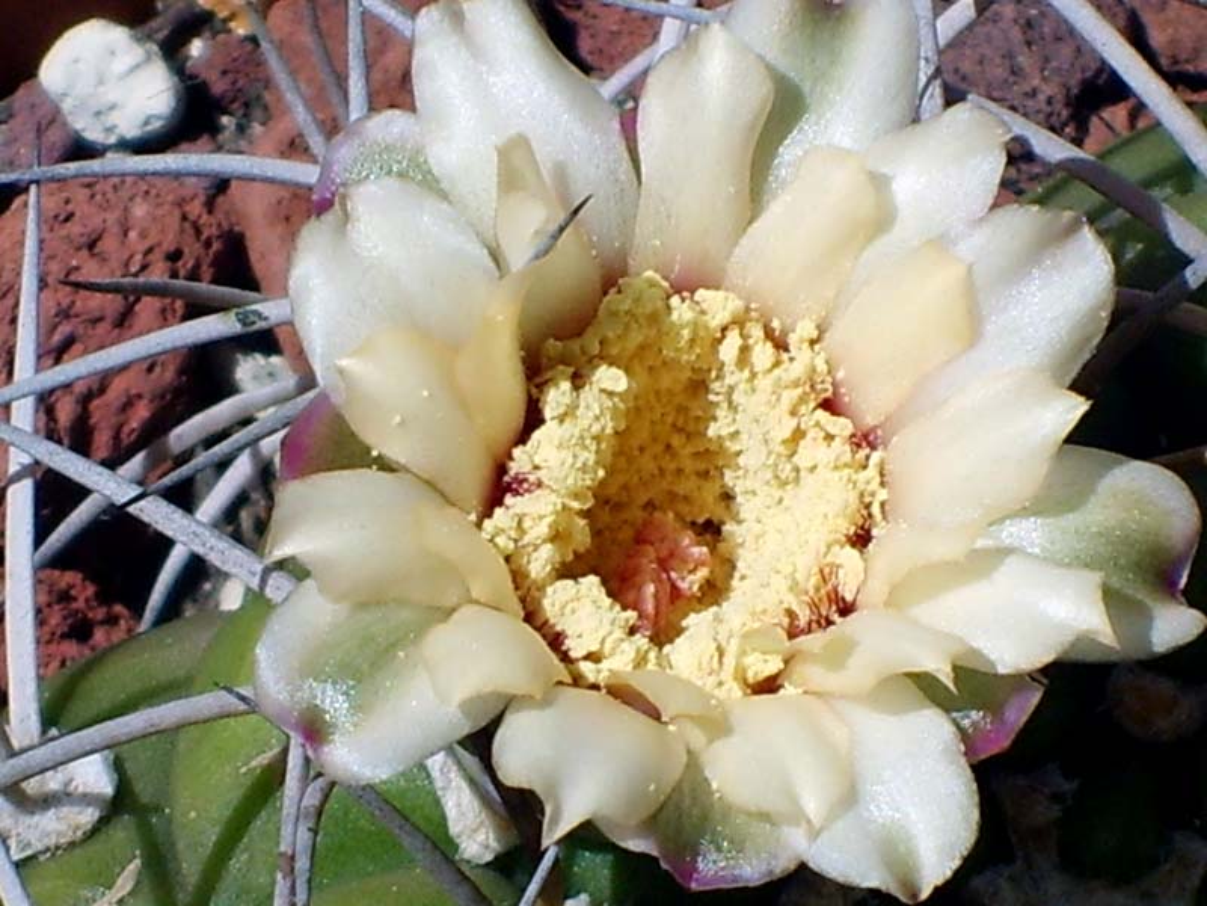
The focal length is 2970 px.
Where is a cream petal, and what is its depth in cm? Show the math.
Location: (696, 156)
Edges: (675, 286), (720, 26)
Apparent size = sqrt((720 - 675)^2 + (286 - 26)^2) = 264 px
Actual size: about 1.2 cm
Depth = focal length * actual size / apparent size = 2970 * 1.2 / 264 = 13.5 cm
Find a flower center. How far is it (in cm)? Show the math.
Location: (685, 494)
Edges: (682, 675), (688, 295)
Apparent size = sqrt((688 - 682)^2 + (675 - 295)^2) = 380 px
Actual size: about 1.8 cm
Depth = focal length * actual size / apparent size = 2970 * 1.8 / 380 = 14.1 cm
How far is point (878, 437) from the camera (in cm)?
14.2
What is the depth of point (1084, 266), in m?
0.133
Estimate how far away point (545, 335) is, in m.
0.142
